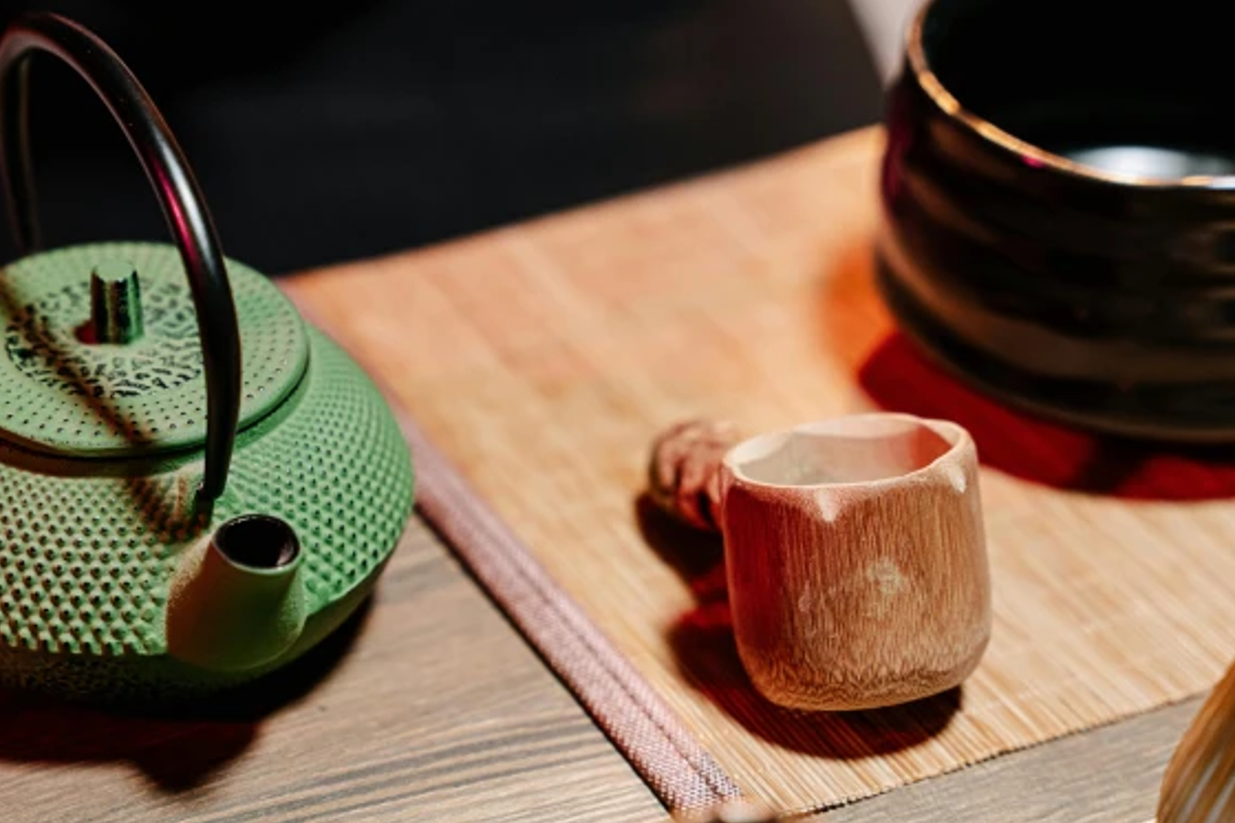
is the wooden tea cup thinner than 10 cm across
Options: No | Yes
Yes
depth of the green cast iron teapot
Options: 36.7 cm | 69.5 cm | 131.8 cm | 249.8 cm
69.5 cm
